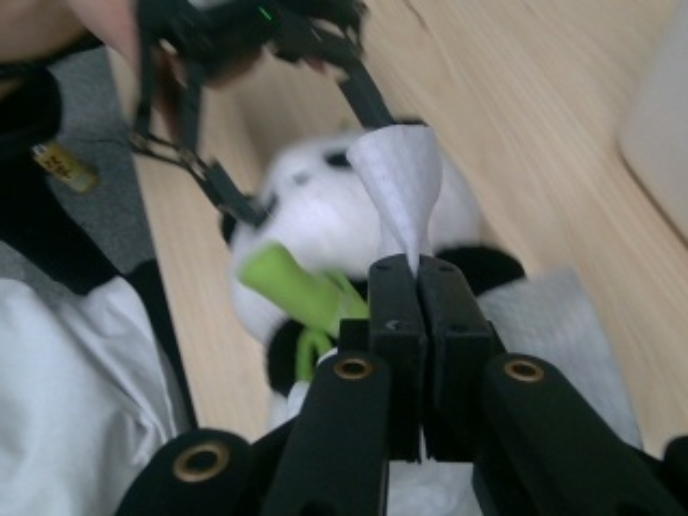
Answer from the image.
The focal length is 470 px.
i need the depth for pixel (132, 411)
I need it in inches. 14.3
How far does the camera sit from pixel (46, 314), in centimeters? 39.1
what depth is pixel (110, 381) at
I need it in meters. 0.369
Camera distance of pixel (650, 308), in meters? 0.266
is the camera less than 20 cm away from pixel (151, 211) No.
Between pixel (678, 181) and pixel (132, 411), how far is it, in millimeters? 400
